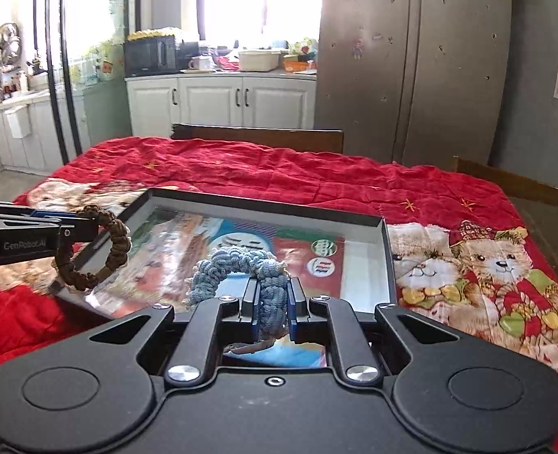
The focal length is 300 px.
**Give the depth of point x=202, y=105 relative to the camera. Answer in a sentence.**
Relative to the camera, point x=202, y=105 sits at a depth of 178.9 centimetres.

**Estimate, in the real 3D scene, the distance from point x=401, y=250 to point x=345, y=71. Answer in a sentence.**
The estimated distance from point x=345, y=71 to point x=401, y=250 is 110.6 centimetres.

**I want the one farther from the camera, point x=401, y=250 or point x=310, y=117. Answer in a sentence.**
Of point x=401, y=250 and point x=310, y=117, the one with the larger depth is point x=310, y=117.

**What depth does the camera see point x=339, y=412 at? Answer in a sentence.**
From the viewpoint of this photo, point x=339, y=412 is 4.7 centimetres away.

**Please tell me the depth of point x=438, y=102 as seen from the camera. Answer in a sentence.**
The depth of point x=438, y=102 is 115.7 centimetres.

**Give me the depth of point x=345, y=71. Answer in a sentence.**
Seen from the camera, point x=345, y=71 lies at a depth of 119.6 centimetres.

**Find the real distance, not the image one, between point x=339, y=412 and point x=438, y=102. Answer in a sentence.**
From point x=339, y=412 to point x=438, y=102 it is 144.3 centimetres.

